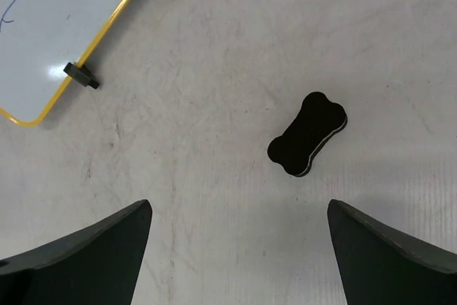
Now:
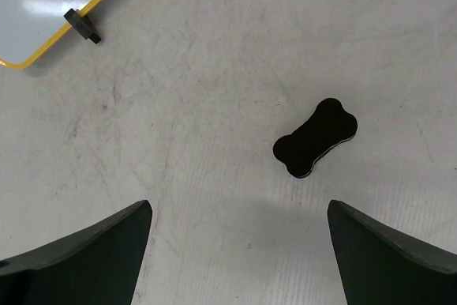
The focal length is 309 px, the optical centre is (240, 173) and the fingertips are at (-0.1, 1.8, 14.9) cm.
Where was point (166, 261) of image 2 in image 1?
[187, 281]
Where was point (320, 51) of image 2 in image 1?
[297, 50]
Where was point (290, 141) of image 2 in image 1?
[282, 142]
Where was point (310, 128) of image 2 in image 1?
[299, 125]
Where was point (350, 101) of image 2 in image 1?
[335, 91]
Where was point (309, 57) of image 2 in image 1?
[289, 57]
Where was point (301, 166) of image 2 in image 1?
[298, 164]
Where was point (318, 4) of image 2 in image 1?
[288, 6]
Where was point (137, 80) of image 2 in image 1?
[136, 114]
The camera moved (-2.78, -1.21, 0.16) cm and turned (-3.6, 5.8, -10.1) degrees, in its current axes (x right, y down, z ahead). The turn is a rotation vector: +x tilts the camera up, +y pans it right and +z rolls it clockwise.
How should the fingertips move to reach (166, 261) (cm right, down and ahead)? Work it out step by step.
Same point in image 1: (187, 281)
Lens distortion: small
With the camera's turn undone = (187, 281) rotated by (3.6, -5.8, 10.1) degrees = (139, 248)
Parallax in x = 139 - 166 = -27 px
Pixels from centre = 139 - 240 = -101 px
Depth = (focal length × move right - pixels from centre × move ahead) / parallax = (309 × (-2.78) - (-101) × 0.16) / (-27) = (-859.02 - (-16.16)) / (-27) = -842.86 / (-27) = 31.2 cm
Right of the camera = (x - centre x) × depth / focal length = (166 - 240) × 31.2 / 309 = -7.5 cm
Down from the camera = (y - centre y) × depth / focal length = (261 - 173) × 31.2 / 309 = 8.9 cm
Offset = (right, down, depth) - fingertips = (-7.5, 8.9, 31.2) - (-0.1, 1.8, 14.9) = (-7.4, 7.1, 16.3) cm
Between the fingers? no
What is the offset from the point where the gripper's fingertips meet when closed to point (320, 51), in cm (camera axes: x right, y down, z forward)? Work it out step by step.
Same point in image 1: (297, 50)
Lens distortion: small
With the camera's turn undone = (297, 50) rotated by (3.6, -5.8, 10.1) degrees = (289, 39)
Parallax in x = 289 - 320 = -31 px
Pixels from centre = 289 - 240 = 49 px
Depth = (focal length × move right - pixels from centre × move ahead) / parallax = (309 × (-2.78) - 49 × 0.16) / (-31) = (-859.02 - 7.84) / (-31) = -866.86 / (-31) = 28.0 cm
Right of the camera = (x - centre x) × depth / focal length = (320 - 240) × 28.0 / 309 = 7.2 cm
Down from the camera = (y - centre y) × depth / focal length = (51 - 173) × 28.0 / 309 = -11.1 cm
Offset = (right, down, depth) - fingertips = (7.2, -11.1, 28.0) - (-0.1, 1.8, 14.9) = (7.3, -12.9, 13.1) cm
Between the fingers? no
